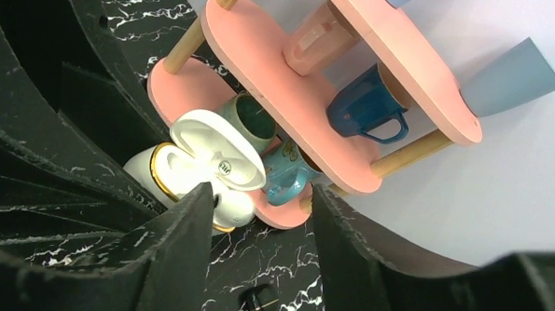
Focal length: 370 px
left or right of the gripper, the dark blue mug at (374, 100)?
I'd say right.

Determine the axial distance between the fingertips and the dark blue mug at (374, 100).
295 millimetres ahead.

